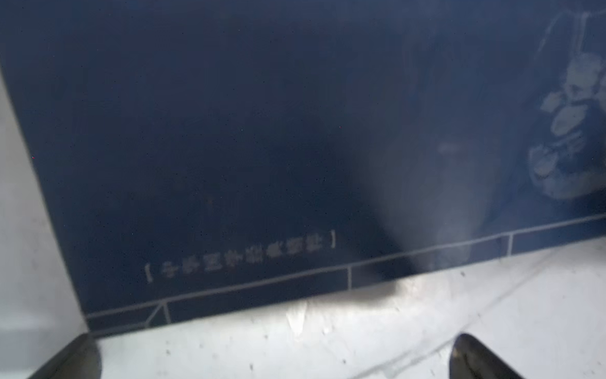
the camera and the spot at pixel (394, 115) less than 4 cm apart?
No.

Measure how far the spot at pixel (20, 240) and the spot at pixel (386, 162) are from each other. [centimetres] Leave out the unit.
9.5

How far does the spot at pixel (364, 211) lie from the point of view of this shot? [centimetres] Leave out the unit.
9.2

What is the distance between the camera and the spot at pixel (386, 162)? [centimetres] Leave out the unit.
8.8

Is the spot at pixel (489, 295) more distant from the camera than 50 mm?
Yes.

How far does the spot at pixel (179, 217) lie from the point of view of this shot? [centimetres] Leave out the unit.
8.1

